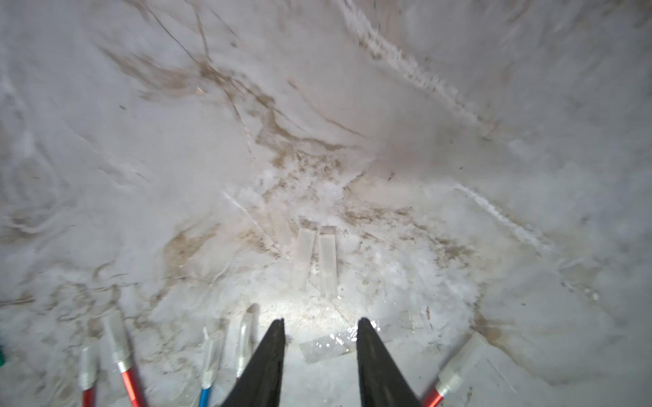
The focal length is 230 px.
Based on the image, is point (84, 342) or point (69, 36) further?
point (84, 342)

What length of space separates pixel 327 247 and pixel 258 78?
0.386ft

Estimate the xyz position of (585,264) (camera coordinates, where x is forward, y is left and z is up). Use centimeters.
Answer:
(14.0, -16.2, -3.6)

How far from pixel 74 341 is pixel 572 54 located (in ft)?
1.424

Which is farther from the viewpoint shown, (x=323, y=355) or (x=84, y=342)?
(x=84, y=342)

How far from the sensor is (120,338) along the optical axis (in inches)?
7.99

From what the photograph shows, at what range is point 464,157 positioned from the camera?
14.1cm

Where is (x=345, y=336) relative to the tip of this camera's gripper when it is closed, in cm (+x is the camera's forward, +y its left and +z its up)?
(7.7, -1.8, -4.4)

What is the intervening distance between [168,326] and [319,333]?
0.436 ft

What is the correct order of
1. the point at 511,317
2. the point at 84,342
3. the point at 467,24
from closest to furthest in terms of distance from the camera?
the point at 467,24, the point at 511,317, the point at 84,342

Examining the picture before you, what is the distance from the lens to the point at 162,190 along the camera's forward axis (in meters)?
0.177

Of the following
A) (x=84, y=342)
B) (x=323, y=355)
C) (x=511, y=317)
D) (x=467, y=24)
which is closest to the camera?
(x=467, y=24)

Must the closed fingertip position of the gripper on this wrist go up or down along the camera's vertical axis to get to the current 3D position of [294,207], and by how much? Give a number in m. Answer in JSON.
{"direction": "up", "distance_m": 0.047}

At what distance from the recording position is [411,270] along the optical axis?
157mm

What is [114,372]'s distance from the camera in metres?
0.217

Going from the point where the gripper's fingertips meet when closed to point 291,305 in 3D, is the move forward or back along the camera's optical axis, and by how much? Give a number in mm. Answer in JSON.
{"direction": "forward", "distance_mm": 80}

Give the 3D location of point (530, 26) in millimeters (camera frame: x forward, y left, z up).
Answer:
(125, -115, 90)

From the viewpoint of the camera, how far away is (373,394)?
7.1 cm

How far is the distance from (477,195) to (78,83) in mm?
296

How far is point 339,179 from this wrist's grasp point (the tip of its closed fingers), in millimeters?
89

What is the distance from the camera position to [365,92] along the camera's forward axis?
14.4cm

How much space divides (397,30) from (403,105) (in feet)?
0.133

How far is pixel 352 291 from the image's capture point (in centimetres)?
16.6

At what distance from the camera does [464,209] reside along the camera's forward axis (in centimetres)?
14.5

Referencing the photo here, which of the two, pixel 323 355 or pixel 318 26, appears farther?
pixel 323 355

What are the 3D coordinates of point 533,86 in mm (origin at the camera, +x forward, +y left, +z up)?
(129, -120, 61)

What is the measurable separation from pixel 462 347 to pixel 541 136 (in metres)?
0.137
